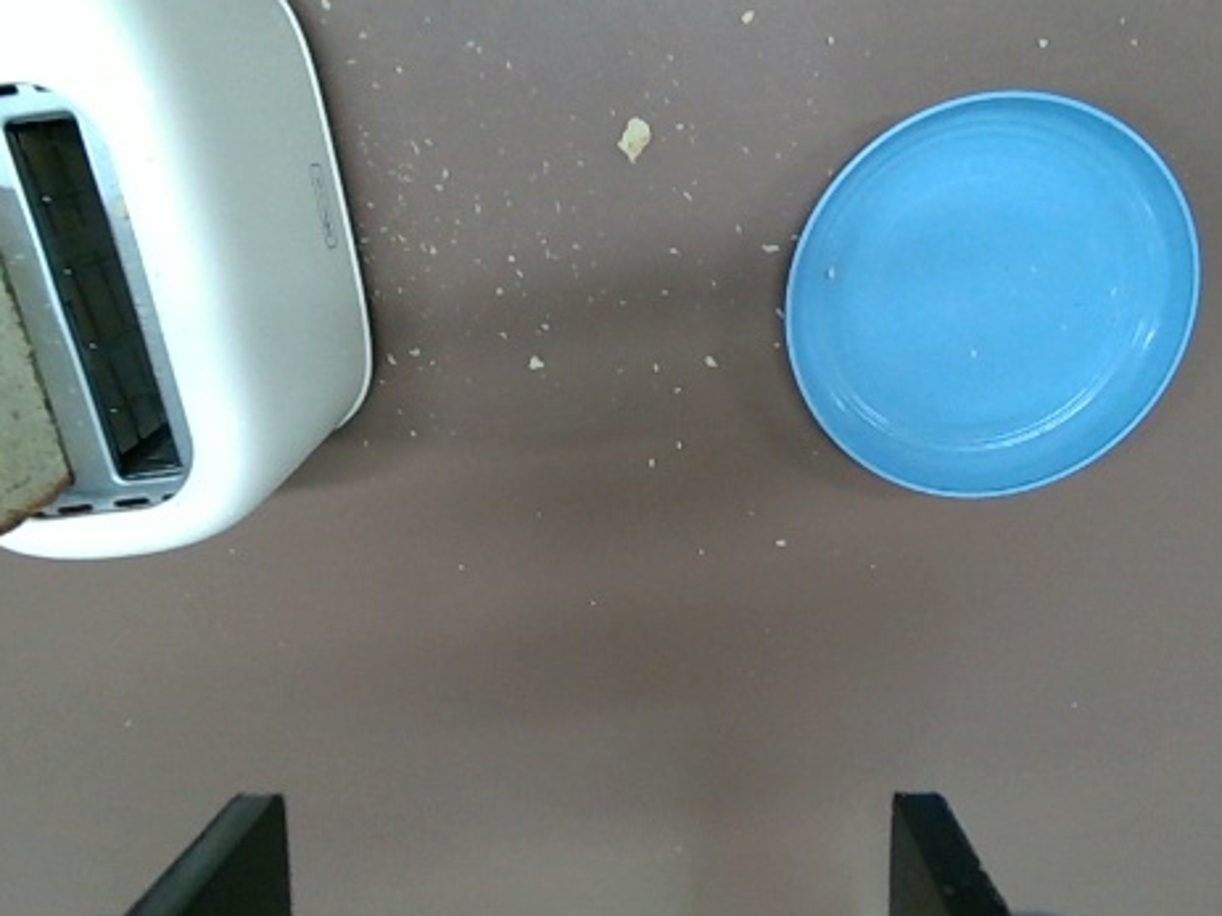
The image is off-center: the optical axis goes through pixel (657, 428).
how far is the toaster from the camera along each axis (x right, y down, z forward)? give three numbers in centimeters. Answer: (-17.5, -11.3, 32.5)
